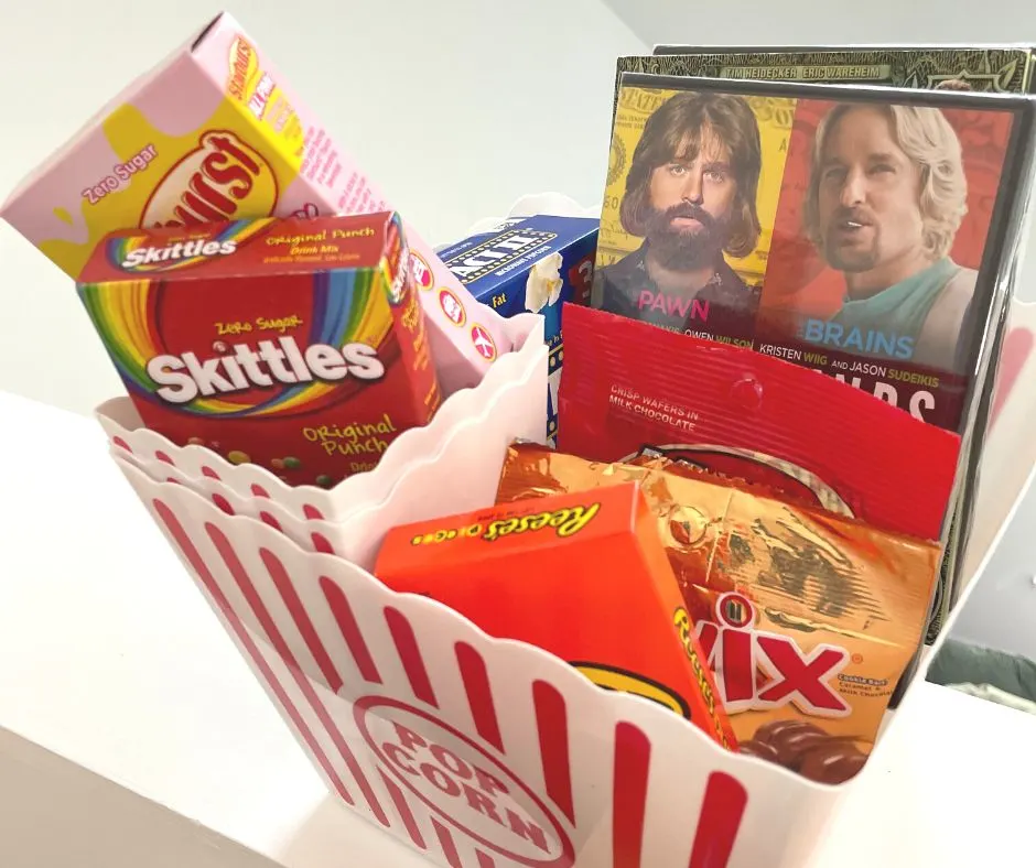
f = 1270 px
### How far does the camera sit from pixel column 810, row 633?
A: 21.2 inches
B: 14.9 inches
B

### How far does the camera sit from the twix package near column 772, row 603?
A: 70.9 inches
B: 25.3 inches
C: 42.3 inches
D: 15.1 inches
D

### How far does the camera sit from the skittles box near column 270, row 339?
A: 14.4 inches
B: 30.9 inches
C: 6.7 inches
A

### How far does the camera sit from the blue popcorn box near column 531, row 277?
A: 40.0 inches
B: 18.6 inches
B

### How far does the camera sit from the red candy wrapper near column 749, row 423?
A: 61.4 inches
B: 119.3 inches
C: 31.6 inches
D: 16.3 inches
D

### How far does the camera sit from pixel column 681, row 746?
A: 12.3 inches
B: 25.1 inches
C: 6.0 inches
A

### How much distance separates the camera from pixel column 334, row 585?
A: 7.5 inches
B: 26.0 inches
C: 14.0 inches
C

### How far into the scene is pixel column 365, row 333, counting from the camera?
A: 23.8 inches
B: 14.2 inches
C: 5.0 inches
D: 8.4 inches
B

